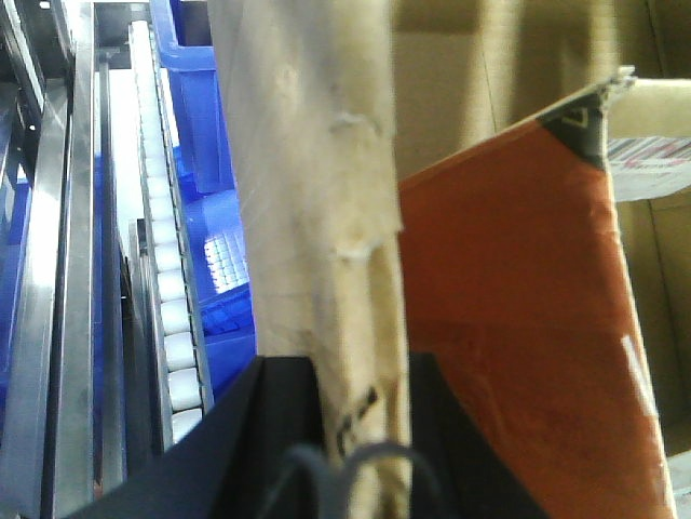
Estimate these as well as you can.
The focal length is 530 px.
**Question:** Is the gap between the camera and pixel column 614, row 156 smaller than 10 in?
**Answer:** yes

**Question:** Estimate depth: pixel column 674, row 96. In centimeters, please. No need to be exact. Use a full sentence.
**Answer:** The depth of pixel column 674, row 96 is 15 cm.

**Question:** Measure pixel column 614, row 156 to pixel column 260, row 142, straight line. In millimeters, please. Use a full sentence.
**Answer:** The 3D distance between pixel column 614, row 156 and pixel column 260, row 142 comes to 106 mm.

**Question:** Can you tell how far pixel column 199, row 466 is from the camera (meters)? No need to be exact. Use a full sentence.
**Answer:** From the viewpoint of this photo, pixel column 199, row 466 is 0.07 m away.

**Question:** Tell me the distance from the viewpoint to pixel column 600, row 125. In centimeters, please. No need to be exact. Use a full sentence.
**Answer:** From the lens, pixel column 600, row 125 is about 12 cm away.

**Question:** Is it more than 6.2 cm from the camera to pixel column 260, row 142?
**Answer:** yes

